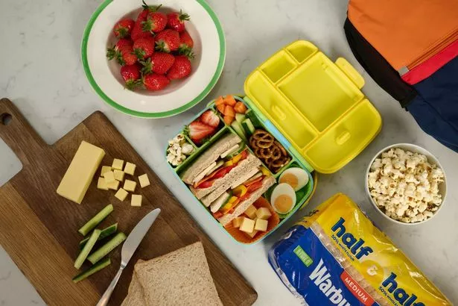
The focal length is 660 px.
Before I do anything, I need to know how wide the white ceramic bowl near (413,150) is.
127 mm
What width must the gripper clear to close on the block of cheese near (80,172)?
44 mm
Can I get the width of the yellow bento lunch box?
194 mm
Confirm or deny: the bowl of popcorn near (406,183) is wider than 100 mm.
Yes
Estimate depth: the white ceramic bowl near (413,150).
1049 mm
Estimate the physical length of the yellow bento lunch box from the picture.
331 mm
